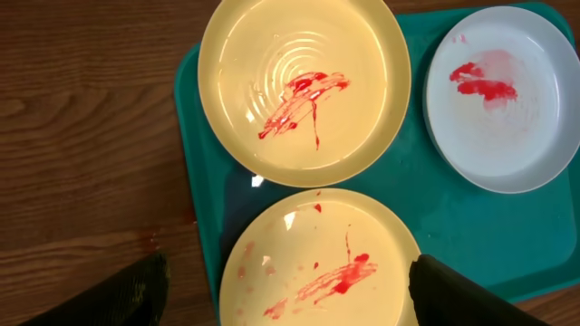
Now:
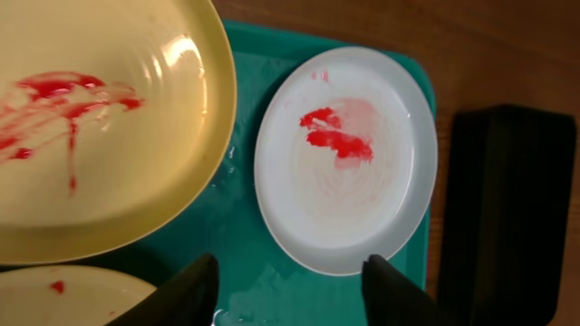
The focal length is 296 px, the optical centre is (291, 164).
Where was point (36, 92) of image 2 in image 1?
[296, 88]
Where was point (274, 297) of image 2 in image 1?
[453, 218]
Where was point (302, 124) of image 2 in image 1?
[452, 79]
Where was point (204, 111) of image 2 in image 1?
[386, 82]
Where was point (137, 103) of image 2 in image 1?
[346, 84]
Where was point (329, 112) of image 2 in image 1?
[471, 66]
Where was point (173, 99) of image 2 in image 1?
[366, 77]
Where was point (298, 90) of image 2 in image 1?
[445, 53]
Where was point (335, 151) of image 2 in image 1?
[483, 96]
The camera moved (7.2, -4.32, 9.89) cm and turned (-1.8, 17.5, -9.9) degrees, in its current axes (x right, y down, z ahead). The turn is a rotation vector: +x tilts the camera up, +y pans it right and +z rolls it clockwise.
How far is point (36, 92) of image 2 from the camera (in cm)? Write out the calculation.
In image 1: (296, 88)
Lens distortion: small
Without the rotation = (296, 88) rotated by (1.8, -17.5, 9.9) degrees = (218, 69)
Parallax in x = 218 - 36 = 182 px
Pixels from centre = 218 - 291 = -73 px
Depth = (focal length * move right - pixels from centre * move ahead) / parallax = (296 * 7.2 - (-73) * 9.89) / 182 = (2131.2 - (-721.97)) / 182 = 2853.17 / 182 = 15.7 cm
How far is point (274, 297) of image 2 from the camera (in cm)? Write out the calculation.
In image 1: (453, 218)
Lens distortion: small
Without the rotation = (453, 218) rotated by (1.8, -17.5, 9.9) degrees = (340, 220)
Parallax in y = 220 - 297 = -77 px
Pixels from centre = 220 - 164 = 56 px
Depth = (focal length * move down - pixels from centre * move ahead) / parallax = (296 * (-4.32) - 56 * 9.89) / (-77) = (-1278.72 - 553.84) / (-77) = -1832.56 / (-77) = 23.8 cm
